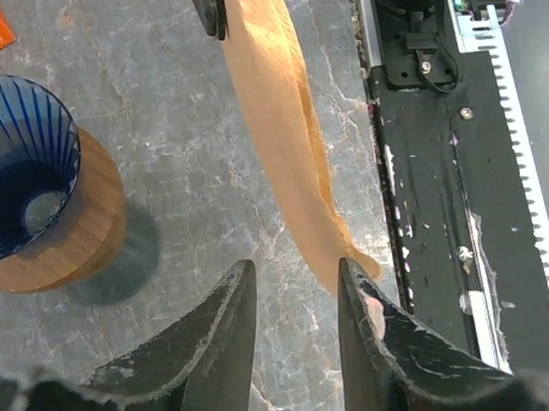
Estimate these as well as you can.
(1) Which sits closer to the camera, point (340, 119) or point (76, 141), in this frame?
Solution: Point (76, 141).
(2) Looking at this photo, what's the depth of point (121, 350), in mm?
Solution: 406 millimeters.
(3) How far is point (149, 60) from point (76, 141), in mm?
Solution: 256 millimeters.
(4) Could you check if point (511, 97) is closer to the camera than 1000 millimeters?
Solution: Yes.
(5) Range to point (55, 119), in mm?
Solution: 263 millimeters.
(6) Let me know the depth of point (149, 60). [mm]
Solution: 481 millimeters.
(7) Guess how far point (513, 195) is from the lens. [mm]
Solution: 434 millimeters.
